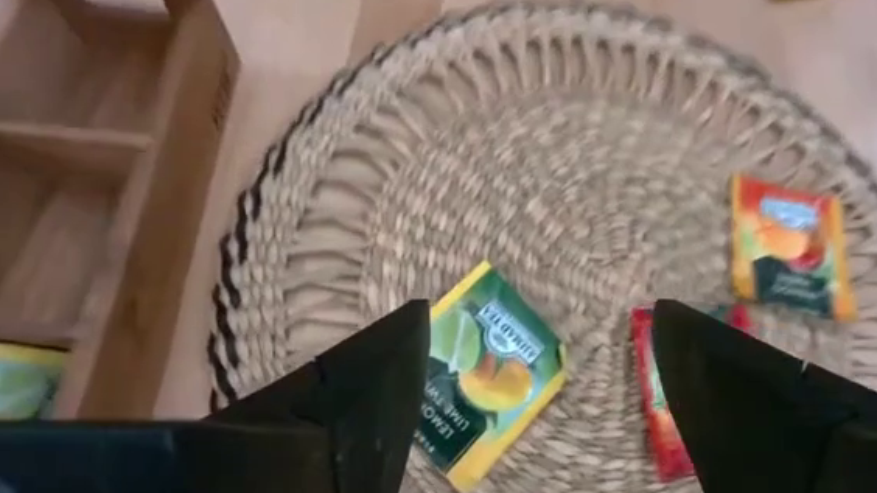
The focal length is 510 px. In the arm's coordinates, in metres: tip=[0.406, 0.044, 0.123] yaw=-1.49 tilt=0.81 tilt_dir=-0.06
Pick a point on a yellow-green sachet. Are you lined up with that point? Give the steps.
Yellow-green sachet: pixel (482, 366)
Going straight down, the gripper lands at: (483, 403)
Offset right in the image: about -0.001 m
Offset up in the image: about 0.015 m
Image right, in the arm's axes = (cos(yaw), sin(yaw)) = (cos(-1.49), sin(-1.49)) = (0.081, -0.997)
Image up, in the arm's axes = (-sin(yaw), cos(yaw)) = (0.997, 0.081)
Move = offset right * image right + offset up * image up = -0.001 * (0.081, -0.997) + 0.015 * (0.997, 0.081) = (0.015, 0.002) m
Goal = tip + move = (0.406, 0.044) + (0.015, 0.002) = (0.421, 0.046) m
Length of the move = sqrt(0.015^2 + 0.002^2) = 0.015 m
Lined up (within 0.02 m)? 0.015 < 0.02, so yes
